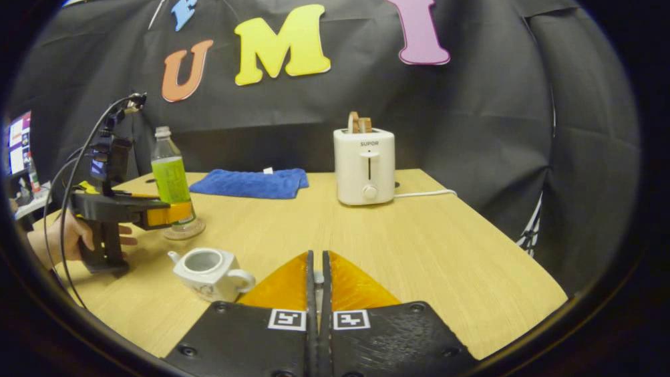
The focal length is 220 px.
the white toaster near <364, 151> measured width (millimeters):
128
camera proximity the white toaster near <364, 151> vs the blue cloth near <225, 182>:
white toaster
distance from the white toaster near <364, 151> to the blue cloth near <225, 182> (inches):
17
